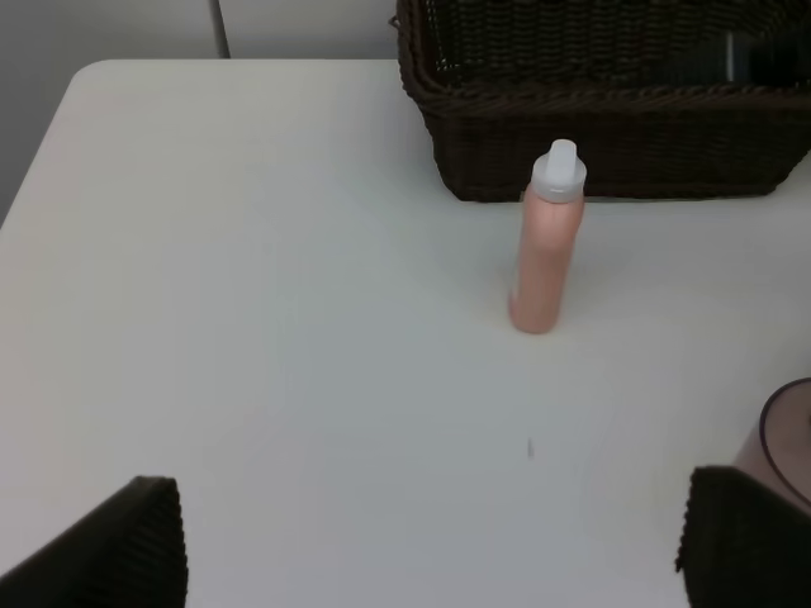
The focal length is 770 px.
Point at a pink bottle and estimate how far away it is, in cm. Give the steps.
Location: (553, 196)
Endpoints: (521, 233), (574, 240)
Size in the image = sqrt((574 - 521)^2 + (240 - 233)^2) = 53 px
Actual size: about 2.8 cm
Distance = focal length * actual size / size in the image = 770 * 2.8 / 53 = 40.7 cm
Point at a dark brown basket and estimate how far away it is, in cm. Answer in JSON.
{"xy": [504, 76], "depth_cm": 62.3}
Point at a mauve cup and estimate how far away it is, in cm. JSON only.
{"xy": [776, 455], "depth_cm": 32.2}
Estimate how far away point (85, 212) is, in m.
0.535
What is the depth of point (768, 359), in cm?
45.4
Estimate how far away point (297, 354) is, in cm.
45.6
